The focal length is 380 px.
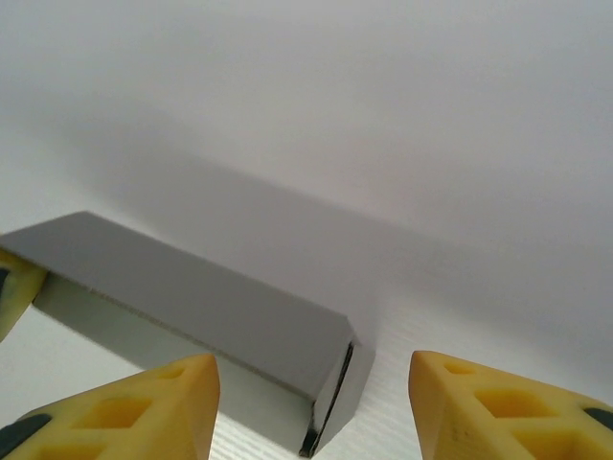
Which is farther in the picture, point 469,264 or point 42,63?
point 42,63

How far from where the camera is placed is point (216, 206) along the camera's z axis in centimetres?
27.8

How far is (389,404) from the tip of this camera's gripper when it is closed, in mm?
140

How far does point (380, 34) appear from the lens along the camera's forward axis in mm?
287

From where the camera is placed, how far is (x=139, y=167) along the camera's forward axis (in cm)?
30.7

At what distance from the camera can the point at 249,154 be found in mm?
284

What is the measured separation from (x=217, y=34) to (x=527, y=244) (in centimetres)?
30.0

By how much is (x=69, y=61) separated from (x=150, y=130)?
0.146 meters

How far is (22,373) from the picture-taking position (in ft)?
0.906

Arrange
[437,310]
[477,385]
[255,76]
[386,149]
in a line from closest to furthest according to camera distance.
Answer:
[477,385] → [437,310] → [386,149] → [255,76]

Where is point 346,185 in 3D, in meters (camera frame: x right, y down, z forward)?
(0.026, -0.030, 0.257)

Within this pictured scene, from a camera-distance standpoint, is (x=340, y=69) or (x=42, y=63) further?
(x=42, y=63)

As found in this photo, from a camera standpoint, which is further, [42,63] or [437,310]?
[42,63]

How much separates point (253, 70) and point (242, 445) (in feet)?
0.900

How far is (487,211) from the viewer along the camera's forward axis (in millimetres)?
229

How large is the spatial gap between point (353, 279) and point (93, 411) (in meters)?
0.183

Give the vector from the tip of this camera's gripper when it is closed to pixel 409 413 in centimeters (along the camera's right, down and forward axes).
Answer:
(5.5, 6.7, 11.3)

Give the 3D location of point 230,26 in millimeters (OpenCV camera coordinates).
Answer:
(-69, -180, 330)

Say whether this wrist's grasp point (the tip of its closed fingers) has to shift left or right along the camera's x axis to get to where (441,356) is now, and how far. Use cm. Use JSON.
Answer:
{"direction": "right", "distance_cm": 3.0}

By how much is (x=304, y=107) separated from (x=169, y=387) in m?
0.246

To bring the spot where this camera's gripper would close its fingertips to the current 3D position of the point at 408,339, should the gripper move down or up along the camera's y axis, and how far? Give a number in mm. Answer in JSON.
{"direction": "down", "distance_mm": 29}

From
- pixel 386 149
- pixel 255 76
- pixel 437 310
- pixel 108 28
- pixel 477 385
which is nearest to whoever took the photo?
pixel 477 385

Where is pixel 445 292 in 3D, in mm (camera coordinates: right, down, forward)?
(81, 38, 221)

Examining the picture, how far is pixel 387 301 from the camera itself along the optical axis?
228 mm

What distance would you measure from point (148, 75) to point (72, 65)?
9.8 cm

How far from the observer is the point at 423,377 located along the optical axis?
8.4 centimetres

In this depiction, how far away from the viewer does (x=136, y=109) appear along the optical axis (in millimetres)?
328
